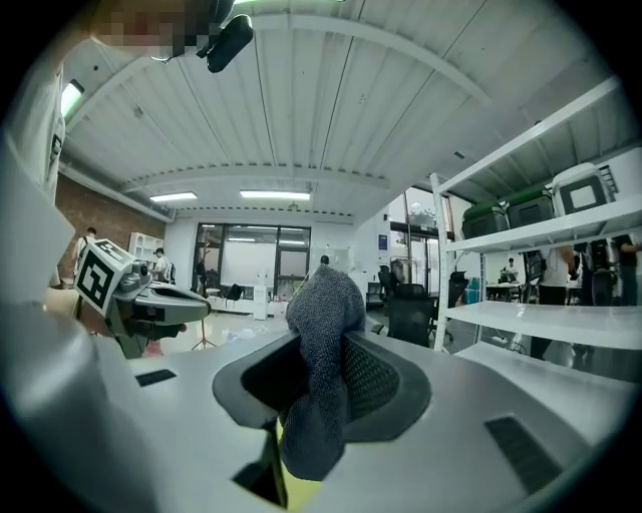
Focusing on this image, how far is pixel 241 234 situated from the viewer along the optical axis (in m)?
4.222

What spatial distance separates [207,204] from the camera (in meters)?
3.564

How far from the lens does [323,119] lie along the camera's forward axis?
1.366m

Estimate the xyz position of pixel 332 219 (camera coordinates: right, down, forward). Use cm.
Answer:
(33.6, -105.2, 422.3)

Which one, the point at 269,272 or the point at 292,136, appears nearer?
the point at 292,136

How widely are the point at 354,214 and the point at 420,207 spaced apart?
3049mm

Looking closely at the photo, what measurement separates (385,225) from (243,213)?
4.276 metres

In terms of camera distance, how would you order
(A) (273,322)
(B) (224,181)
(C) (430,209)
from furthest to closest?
1. (C) (430,209)
2. (A) (273,322)
3. (B) (224,181)

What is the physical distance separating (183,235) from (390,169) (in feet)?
18.766

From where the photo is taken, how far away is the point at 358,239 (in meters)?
4.312

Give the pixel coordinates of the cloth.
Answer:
(321, 351)

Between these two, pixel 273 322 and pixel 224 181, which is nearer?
pixel 224 181

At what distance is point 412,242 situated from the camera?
4793mm

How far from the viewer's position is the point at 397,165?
2023mm

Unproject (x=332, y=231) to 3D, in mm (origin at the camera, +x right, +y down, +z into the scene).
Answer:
(337, -716, 4279)

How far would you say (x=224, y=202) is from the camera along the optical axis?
11.623 ft

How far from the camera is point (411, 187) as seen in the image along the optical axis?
5173mm

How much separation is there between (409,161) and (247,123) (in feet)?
7.298
